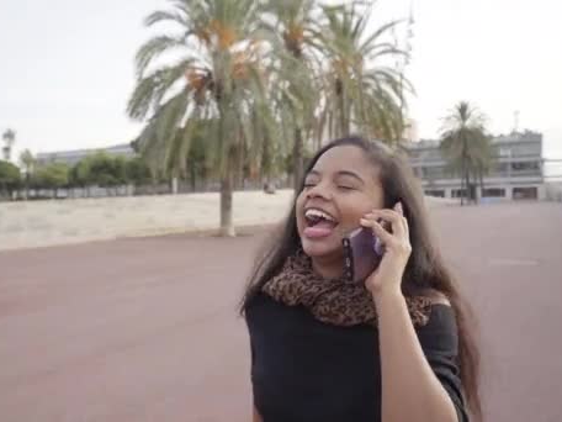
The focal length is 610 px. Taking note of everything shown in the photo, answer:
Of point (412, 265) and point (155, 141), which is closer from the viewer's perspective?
point (412, 265)

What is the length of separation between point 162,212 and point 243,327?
21.2 m

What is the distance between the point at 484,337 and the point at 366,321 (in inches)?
196

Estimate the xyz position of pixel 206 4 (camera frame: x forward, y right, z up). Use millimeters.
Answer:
(19732, -2435, 6742)

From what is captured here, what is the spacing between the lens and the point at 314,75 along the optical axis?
22.6m

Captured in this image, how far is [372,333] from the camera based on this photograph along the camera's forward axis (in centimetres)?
131

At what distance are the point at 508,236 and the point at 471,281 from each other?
34.4 feet

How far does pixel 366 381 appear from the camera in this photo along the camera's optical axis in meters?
1.30

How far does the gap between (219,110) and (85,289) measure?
11529mm

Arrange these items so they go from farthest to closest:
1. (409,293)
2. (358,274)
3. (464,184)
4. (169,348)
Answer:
(464,184), (169,348), (409,293), (358,274)

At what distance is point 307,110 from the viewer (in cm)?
2089

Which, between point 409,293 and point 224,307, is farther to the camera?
point 224,307

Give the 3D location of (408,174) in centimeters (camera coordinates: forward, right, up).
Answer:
(149, 31, 9)

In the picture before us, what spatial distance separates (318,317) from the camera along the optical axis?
1.37 meters

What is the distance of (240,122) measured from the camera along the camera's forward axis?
759 inches

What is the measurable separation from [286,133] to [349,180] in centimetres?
1888

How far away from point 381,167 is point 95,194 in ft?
236

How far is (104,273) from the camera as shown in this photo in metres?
11.1

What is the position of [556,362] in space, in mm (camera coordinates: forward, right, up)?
(5087, 2234, -1227)

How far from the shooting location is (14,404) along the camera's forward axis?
4.00 m

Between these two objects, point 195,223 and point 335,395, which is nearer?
point 335,395

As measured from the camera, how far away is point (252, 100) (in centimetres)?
1970

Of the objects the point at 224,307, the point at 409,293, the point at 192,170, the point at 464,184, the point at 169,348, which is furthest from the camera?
the point at 464,184
